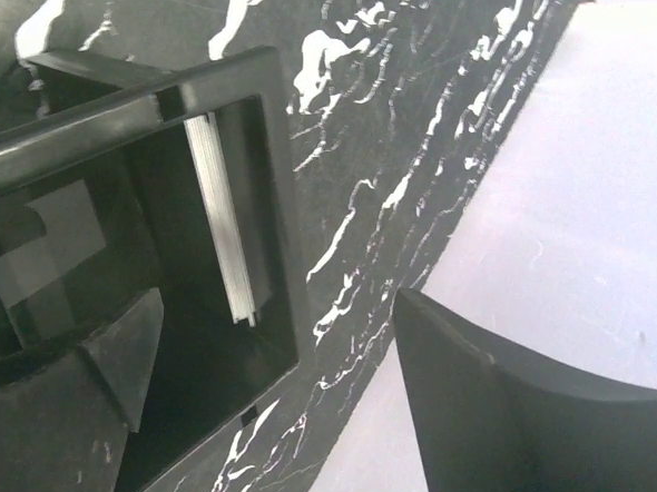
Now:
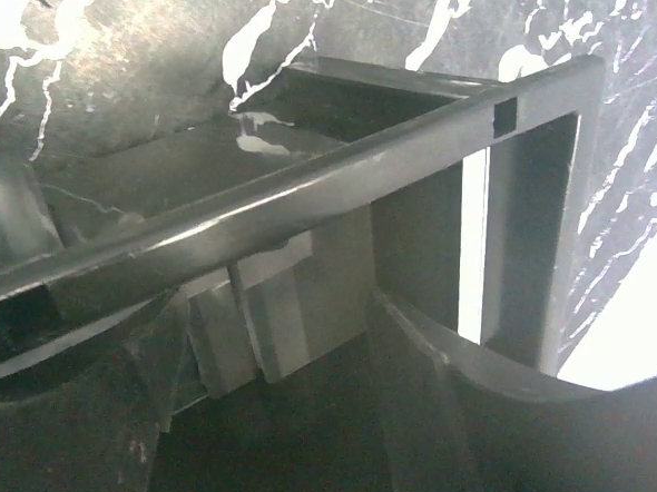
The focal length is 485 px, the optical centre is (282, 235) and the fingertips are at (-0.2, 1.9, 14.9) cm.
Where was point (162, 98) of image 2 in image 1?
out of view
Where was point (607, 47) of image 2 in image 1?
[402, 32]
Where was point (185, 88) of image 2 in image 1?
out of view
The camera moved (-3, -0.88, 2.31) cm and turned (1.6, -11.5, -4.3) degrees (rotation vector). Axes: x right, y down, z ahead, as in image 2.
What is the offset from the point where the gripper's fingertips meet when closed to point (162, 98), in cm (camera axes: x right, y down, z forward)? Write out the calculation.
Same point in image 1: out of view, so can't triangulate
Depth by eye ≈ 13.7 cm
Right of the camera = (x - centre x) · depth / focal length = (162 - 282) · 13.7 / 485 = -3.4 cm
Down from the camera = (y - centre y) · depth / focal length = (98 - 235) · 13.7 / 485 = -3.9 cm
Offset = (right, down, depth) - fingertips = (-3.4, -3.9, 13.7) - (-0.2, 1.9, 14.9) = (-3.2, -5.8, -1.2) cm
Would closing now pinch that exact spot? no
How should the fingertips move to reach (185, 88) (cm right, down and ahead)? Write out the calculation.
Same point in image 1: out of view, so can't triangulate
Depth by eye ≈ 13.9 cm
Right of the camera = (x - centre x) · depth / focal length = (185 - 282) · 13.9 / 485 = -2.8 cm
Down from the camera = (y - centre y) · depth / focal length = (88 - 235) · 13.9 / 485 = -4.2 cm
Offset = (right, down, depth) - fingertips = (-2.8, -4.2, 13.9) - (-0.2, 1.9, 14.9) = (-2.6, -6.1, -1.0) cm
Would closing now pinch that exact spot? no
